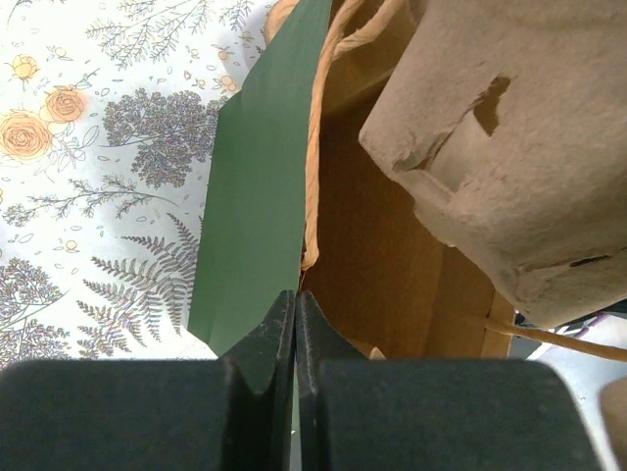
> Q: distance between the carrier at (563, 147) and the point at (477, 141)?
~2.2 cm.
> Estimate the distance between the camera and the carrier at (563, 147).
~7.5 cm.
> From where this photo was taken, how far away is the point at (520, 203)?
~8.0 cm.
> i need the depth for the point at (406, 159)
~10.7 cm.
